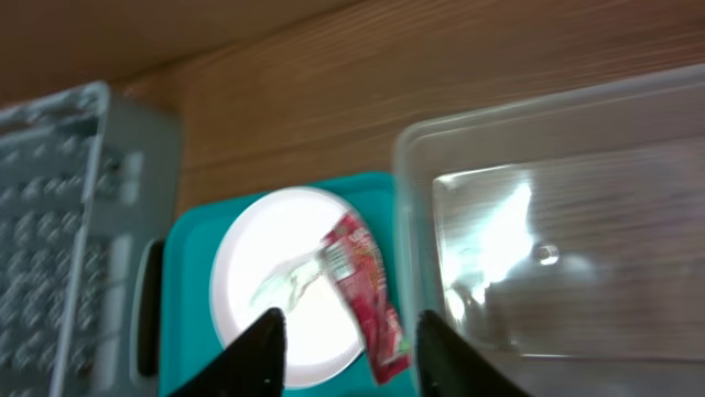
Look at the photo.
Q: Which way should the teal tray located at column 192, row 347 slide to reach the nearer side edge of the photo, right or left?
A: left
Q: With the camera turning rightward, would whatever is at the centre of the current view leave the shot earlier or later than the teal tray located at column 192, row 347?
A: later
